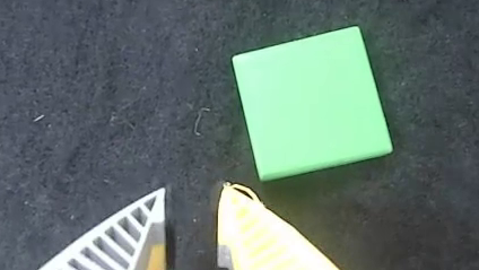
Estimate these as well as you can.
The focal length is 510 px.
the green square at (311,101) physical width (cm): 3
